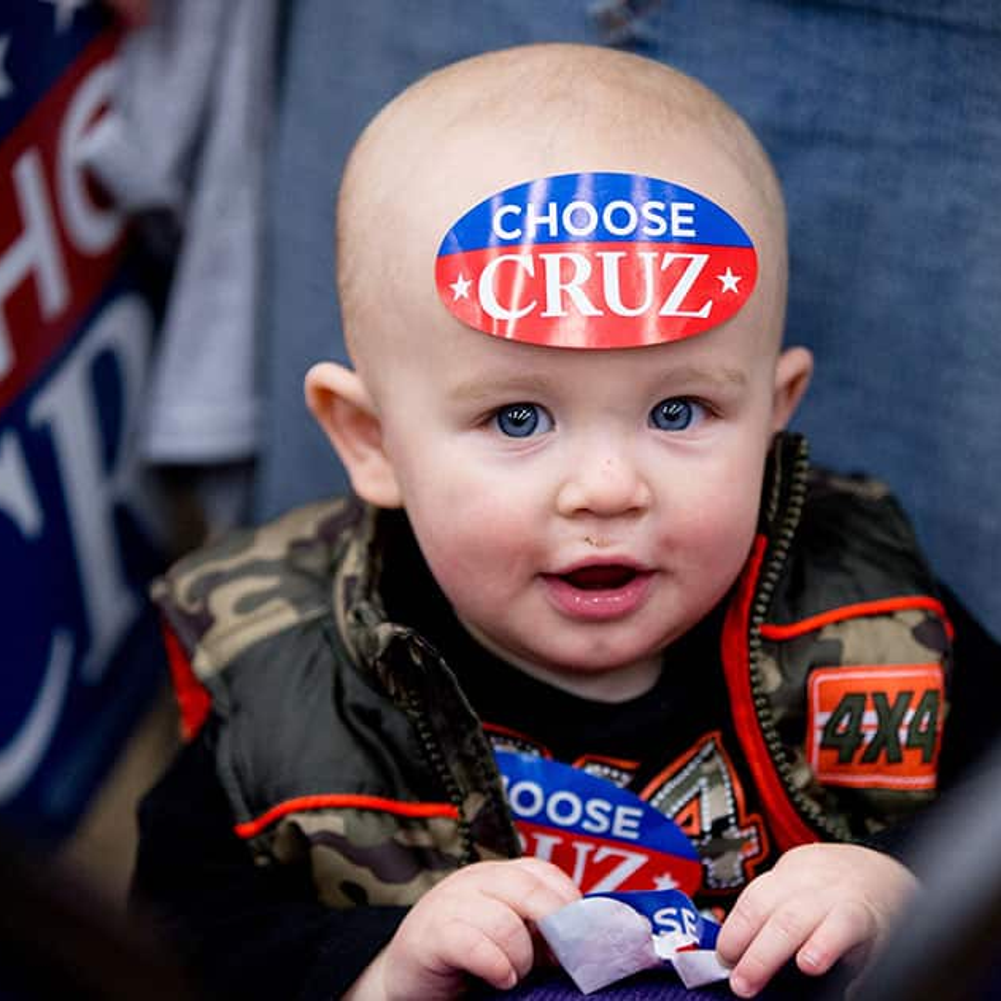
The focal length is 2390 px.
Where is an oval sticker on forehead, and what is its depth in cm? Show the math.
Location: (596, 262)
Edges: (437, 266), (755, 259)
Apparent span = sqrt((755 - 437)^2 + (266 - 259)^2) = 318 px
Real span: about 9.3 cm
Distance = focal length * real span / apparent span = 2390 * 9.3 / 318 = 69.9 cm
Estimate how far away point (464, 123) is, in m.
0.726
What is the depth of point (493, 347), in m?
0.706
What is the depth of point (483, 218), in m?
0.702
